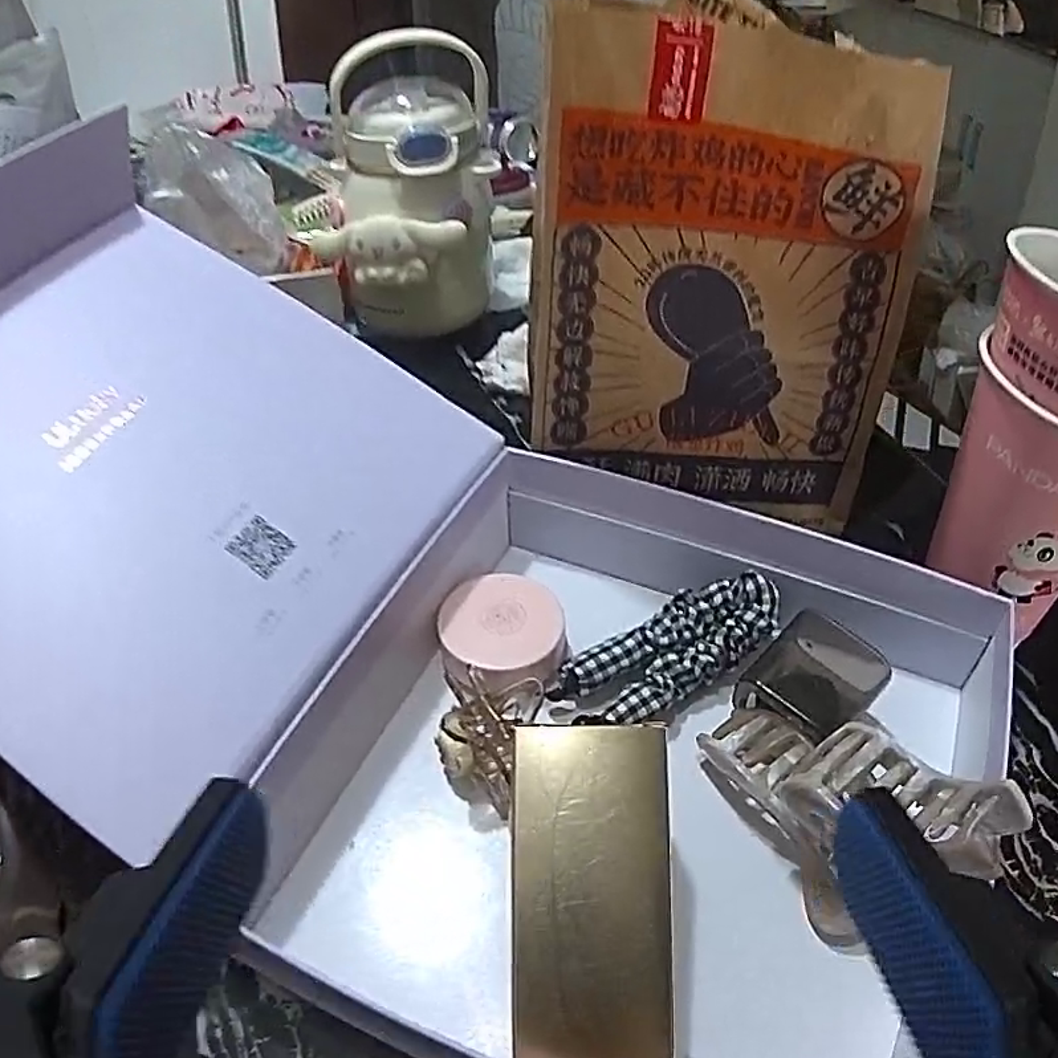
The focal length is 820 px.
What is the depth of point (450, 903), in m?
0.26
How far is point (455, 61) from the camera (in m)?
0.42
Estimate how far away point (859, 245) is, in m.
0.28
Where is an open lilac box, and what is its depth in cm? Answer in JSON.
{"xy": [402, 944], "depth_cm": 25.1}
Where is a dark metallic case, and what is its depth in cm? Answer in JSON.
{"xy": [820, 679], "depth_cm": 28.5}
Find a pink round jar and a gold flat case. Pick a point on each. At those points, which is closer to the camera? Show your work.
Pink round jar: pixel (501, 629), depth ~ 31.9 cm
Gold flat case: pixel (594, 898), depth ~ 21.3 cm
Compare the depths: 21.3 < 31.9
Closer to the camera: gold flat case
